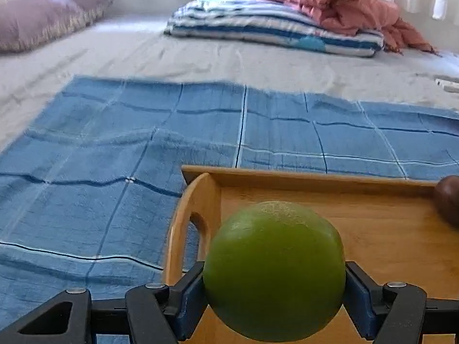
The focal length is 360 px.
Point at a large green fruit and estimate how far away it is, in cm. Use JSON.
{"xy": [273, 269], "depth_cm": 11.8}
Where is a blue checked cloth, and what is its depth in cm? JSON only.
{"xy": [111, 147], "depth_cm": 41.4}
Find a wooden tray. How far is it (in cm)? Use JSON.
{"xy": [381, 224], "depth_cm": 35.7}
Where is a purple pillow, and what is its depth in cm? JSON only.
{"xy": [23, 24], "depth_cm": 87.1}
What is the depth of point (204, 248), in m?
0.289
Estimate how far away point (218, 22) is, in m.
1.044
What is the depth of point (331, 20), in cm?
106.7
